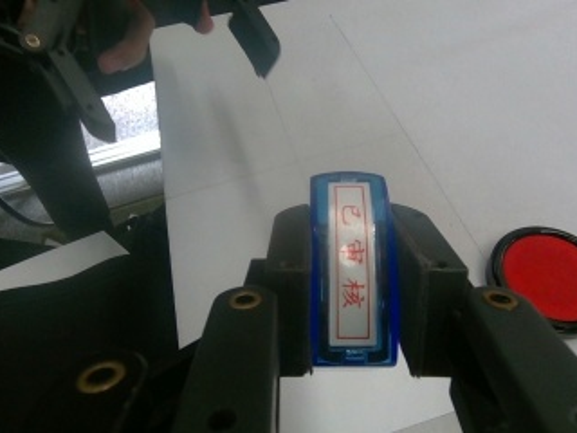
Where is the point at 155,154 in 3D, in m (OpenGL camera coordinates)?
(-0.435, 0.206, -1.322)

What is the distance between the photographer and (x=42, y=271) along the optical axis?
0.303 metres

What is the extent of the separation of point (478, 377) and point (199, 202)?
262mm

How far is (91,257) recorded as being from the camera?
1.070 ft

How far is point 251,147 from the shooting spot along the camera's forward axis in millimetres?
331

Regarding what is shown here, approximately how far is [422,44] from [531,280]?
263mm

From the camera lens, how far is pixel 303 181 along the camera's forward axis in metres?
0.303

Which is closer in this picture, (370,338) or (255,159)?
(370,338)

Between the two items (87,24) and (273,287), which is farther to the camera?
(87,24)

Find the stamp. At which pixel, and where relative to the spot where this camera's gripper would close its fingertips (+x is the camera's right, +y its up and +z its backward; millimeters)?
[352,269], offset (-1, -6, 21)

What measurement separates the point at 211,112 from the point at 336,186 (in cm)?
28.3

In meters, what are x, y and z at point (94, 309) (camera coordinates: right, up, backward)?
(-0.132, -0.064, -0.276)

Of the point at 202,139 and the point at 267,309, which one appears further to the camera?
the point at 202,139

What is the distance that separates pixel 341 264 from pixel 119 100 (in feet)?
5.311

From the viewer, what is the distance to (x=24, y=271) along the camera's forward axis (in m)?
0.298

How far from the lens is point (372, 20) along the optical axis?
413 mm

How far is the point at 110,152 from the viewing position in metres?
1.357

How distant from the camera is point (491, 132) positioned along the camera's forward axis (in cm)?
30.4
